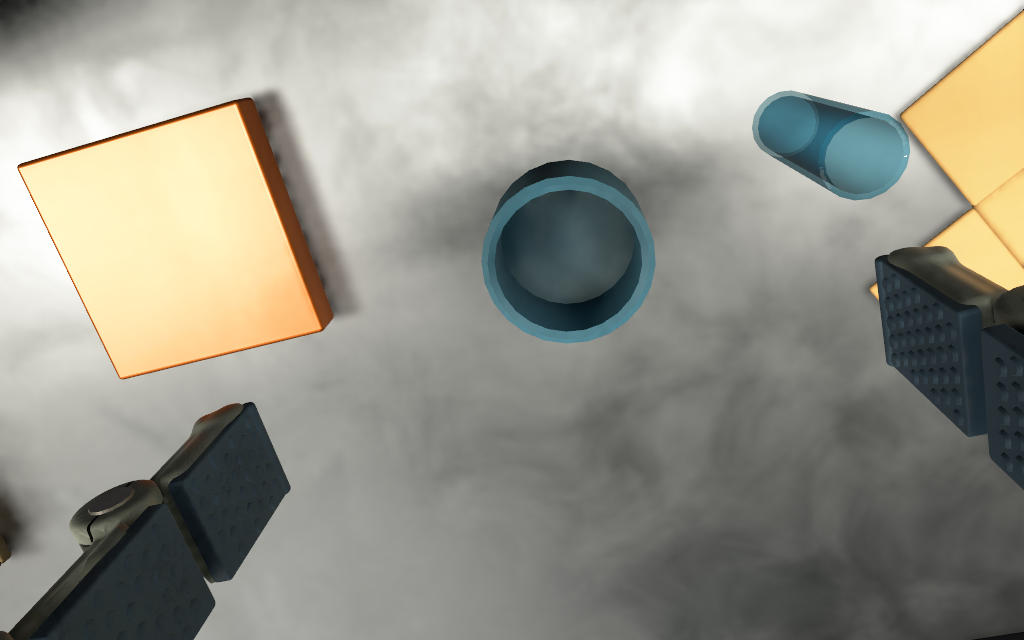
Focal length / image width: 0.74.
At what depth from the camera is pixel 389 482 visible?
37.4 cm

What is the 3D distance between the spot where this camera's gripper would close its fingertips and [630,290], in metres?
0.136

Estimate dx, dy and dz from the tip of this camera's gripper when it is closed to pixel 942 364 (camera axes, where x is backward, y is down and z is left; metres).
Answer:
(0.035, -0.006, -0.066)

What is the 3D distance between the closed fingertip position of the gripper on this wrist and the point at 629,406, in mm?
188

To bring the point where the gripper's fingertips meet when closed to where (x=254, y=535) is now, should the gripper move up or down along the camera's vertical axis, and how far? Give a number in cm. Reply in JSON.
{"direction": "down", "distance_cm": 3.3}

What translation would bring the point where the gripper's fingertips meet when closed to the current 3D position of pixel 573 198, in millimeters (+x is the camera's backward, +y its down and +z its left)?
(-144, -64, -15)

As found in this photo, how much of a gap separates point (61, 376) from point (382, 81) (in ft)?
0.697

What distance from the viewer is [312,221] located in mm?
329

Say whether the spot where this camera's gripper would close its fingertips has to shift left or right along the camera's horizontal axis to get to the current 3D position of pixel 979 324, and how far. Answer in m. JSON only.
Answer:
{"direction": "right", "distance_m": 0.066}

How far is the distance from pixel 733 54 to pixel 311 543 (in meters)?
0.302

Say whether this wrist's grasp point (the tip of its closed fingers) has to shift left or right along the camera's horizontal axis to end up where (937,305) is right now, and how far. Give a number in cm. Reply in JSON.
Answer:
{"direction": "right", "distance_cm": 6.2}

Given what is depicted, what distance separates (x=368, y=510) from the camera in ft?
1.247

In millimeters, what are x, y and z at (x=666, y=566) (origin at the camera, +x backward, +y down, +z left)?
(-380, 123, -77)

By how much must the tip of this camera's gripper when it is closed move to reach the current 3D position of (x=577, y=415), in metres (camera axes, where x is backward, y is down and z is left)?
(-0.185, 0.031, -0.020)

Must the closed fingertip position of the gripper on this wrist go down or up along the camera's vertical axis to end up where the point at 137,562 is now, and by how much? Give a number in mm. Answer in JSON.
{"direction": "down", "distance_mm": 27}

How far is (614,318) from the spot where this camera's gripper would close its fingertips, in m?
0.130

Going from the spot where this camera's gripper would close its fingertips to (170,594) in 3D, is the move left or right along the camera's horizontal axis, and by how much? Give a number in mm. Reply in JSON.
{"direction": "left", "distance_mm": 70}

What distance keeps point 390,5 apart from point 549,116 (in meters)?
0.075

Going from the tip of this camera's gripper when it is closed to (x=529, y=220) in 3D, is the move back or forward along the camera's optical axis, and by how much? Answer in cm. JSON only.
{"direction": "forward", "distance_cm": 14.8}

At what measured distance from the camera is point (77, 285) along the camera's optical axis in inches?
12.89
